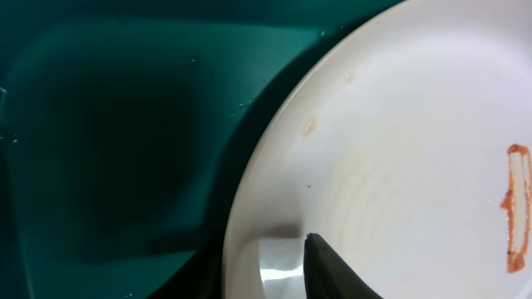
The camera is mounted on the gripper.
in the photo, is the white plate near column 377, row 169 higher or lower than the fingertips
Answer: Higher.
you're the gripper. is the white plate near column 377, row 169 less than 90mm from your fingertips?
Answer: Yes.
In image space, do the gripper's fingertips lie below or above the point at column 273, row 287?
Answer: Above.
